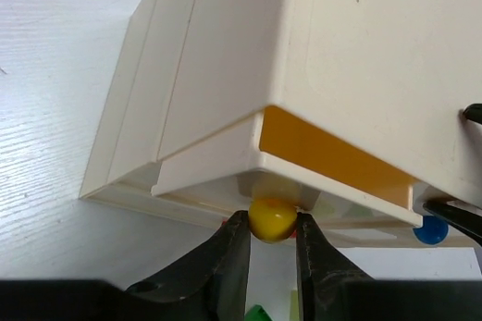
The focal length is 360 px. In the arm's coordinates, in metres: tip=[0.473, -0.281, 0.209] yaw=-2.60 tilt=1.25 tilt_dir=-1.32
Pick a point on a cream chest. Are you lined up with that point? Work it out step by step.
Cream chest: at (367, 66)
Going straight down, the gripper lands at: (273, 221)
Offset right in the picture ≈ -0.003 m
Offset up in the picture ≈ 0.045 m
Picture right, in the arm's axes = (cos(yaw), sin(yaw)) = (cos(-2.60), sin(-2.60)) = (-0.857, -0.516)
Picture up, in the arm's axes = (-sin(yaw), cos(yaw)) = (0.516, -0.857)
Move = offset right · picture right + offset up · picture up = -0.003 · (-0.857, -0.516) + 0.045 · (0.516, -0.857) = (0.026, -0.037) m
Goal = tip + move = (0.473, -0.281) + (0.026, -0.037) = (0.499, -0.318) m
Distance to move = √(0.026² + (-0.037)²) = 0.045 m
Lined up (within 0.02 m)? 0.045 ≥ 0.02, so no
